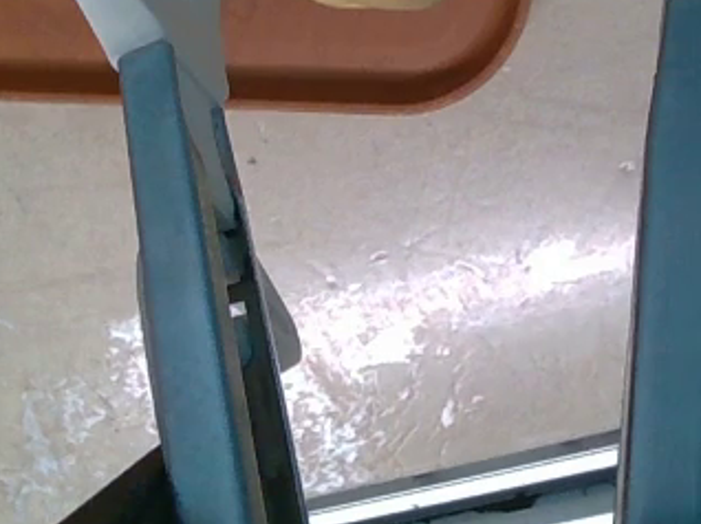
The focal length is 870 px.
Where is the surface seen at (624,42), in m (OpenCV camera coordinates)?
(0.074, -0.059, 0.224)

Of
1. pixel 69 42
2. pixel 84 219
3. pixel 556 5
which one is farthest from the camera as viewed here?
pixel 84 219

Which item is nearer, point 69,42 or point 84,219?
point 69,42

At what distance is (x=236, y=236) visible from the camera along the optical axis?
0.101m

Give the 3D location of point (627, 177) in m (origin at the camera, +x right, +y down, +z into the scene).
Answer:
(0.078, -0.024, 0.238)

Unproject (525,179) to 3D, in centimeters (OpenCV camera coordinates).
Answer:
(5.0, -2.4, 24.4)

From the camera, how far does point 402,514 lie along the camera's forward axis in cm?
29.8

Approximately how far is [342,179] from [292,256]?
0.097ft

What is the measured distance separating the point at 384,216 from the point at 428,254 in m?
0.017

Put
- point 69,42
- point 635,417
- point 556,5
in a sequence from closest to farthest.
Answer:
point 635,417, point 556,5, point 69,42

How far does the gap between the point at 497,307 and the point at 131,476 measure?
0.606ft

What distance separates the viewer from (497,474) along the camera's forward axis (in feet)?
0.934

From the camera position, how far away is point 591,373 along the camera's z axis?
0.861 feet

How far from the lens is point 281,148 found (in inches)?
9.97

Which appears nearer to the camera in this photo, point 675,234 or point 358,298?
point 675,234

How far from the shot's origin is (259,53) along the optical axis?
240 mm

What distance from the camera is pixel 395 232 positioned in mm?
257

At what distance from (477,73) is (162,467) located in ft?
0.522

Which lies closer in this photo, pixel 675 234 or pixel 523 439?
pixel 675 234

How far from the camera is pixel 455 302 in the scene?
10.31 inches

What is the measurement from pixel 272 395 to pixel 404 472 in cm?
20.0

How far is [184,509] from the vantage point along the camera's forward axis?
85mm

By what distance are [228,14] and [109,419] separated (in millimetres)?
143
